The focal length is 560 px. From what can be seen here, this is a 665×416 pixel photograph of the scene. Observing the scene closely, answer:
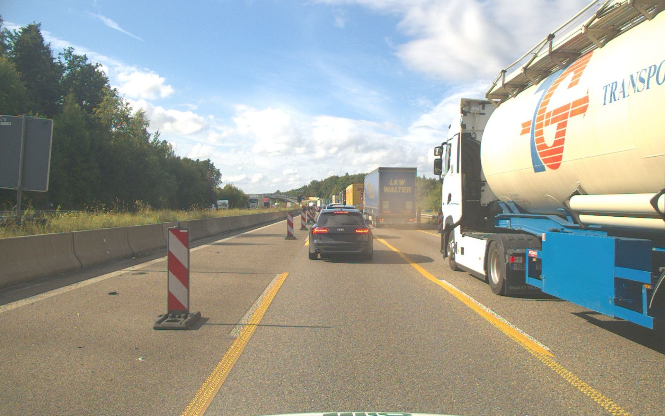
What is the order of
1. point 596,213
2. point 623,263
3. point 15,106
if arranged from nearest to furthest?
point 623,263, point 596,213, point 15,106

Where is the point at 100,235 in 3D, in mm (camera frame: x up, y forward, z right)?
(-777, 14703, -6235)

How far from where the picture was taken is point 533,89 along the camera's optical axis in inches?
359

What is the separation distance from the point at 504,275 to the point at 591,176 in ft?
11.7

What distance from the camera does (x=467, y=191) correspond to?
491 inches

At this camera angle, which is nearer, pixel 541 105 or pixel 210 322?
pixel 210 322

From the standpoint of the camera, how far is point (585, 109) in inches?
260

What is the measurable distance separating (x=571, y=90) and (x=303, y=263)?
30.3 ft

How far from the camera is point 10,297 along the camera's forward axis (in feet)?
29.4

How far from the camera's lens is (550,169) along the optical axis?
7971mm

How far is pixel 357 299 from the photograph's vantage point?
9.12 metres

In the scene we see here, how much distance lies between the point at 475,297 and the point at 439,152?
18.3 ft

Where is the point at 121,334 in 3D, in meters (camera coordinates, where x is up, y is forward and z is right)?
(-1.49, 6.76, -2.61)

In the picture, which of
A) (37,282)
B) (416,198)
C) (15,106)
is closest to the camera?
(37,282)

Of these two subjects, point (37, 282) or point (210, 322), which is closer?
point (210, 322)

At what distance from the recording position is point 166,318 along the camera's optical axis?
7.14m

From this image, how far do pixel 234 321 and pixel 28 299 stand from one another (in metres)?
3.87

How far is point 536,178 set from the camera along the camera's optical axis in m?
8.63

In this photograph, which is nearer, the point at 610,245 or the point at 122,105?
the point at 610,245

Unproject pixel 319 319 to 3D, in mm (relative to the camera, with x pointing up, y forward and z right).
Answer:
(-1493, 7659, -253)

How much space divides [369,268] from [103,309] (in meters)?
7.20

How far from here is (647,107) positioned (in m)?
5.34

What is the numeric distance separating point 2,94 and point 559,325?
175 feet
